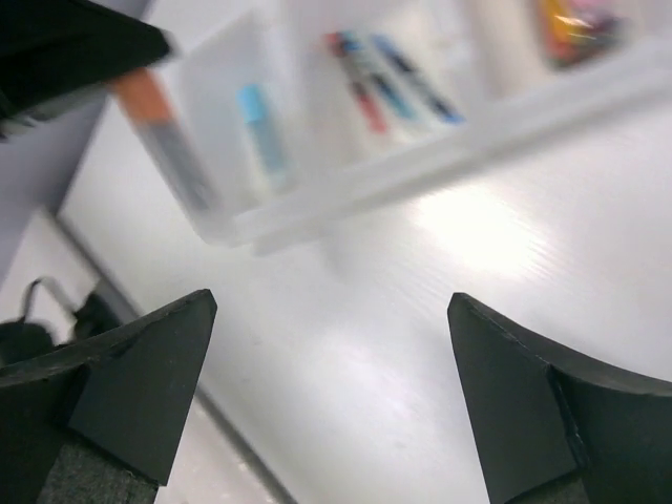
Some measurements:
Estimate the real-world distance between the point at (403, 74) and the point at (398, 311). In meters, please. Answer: About 0.197m
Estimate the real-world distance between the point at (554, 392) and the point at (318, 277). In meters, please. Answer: About 0.304m
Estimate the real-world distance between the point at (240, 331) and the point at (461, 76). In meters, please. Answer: About 0.301m
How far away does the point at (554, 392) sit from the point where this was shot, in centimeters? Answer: About 7.3cm
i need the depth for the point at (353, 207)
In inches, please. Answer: About 14.2in
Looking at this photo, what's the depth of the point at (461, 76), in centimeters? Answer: About 25.2cm
